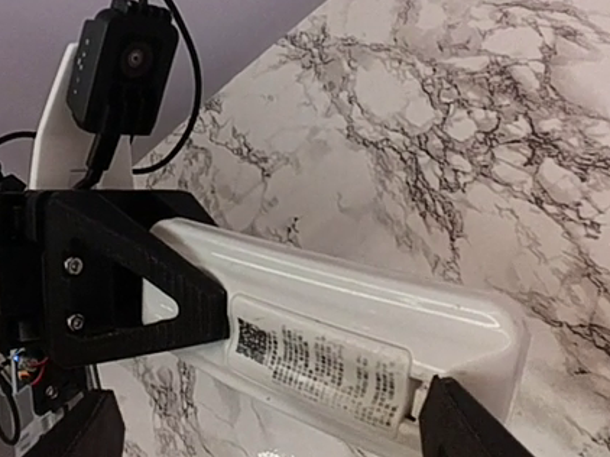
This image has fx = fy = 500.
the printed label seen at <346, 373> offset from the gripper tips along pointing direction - 1.6 cm.
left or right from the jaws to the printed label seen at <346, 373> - Right.
